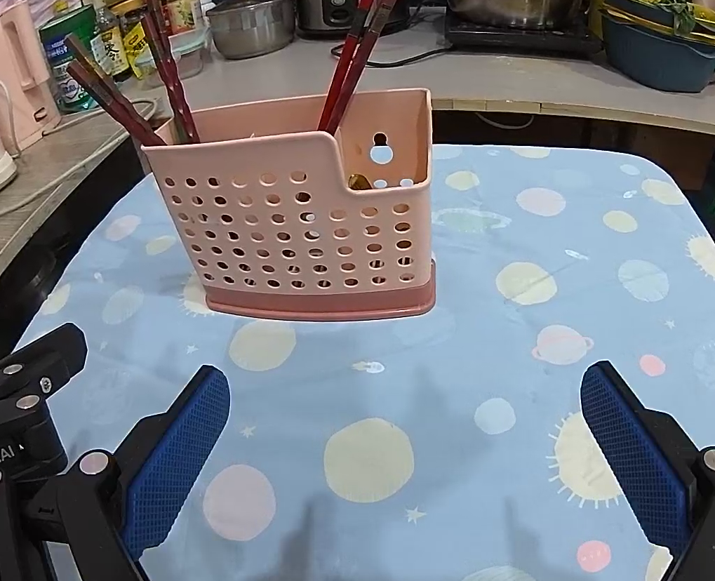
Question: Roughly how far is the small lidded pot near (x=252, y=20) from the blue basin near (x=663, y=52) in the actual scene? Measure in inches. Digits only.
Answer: 28.2

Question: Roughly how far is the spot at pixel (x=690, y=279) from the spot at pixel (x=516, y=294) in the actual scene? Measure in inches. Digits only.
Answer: 6.2

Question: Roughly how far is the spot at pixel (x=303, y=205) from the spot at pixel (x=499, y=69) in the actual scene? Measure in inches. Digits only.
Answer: 19.4

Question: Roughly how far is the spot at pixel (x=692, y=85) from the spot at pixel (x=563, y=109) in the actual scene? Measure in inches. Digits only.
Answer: 11.2

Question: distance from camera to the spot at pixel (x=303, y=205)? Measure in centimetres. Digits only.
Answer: 25.2

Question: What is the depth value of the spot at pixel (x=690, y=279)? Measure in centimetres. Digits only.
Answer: 28.4

